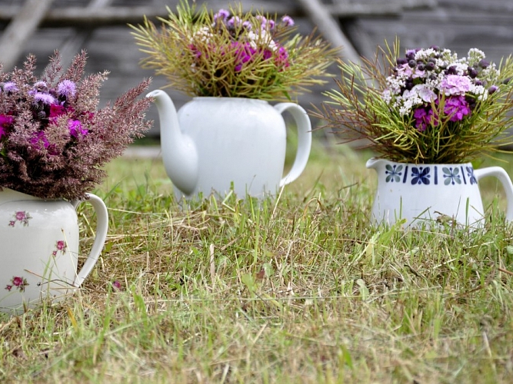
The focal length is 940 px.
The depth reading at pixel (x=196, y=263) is 1086 millimeters.
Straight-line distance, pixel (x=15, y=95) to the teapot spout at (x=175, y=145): 279 millimeters.
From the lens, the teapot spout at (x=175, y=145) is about 1237 millimeters away.
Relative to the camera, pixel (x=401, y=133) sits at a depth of 1116 millimeters.
